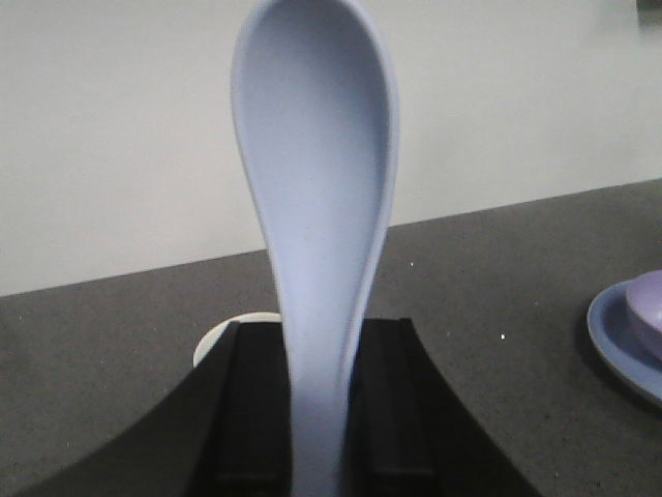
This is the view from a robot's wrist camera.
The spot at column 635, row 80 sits 80.3 centimetres from the camera.
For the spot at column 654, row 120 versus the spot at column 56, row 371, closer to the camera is the spot at column 56, row 371.
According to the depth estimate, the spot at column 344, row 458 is 9.5 centimetres from the camera.
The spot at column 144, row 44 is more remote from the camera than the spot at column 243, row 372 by 54.3 centimetres.
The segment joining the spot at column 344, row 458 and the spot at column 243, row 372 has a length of 2.5 centimetres.
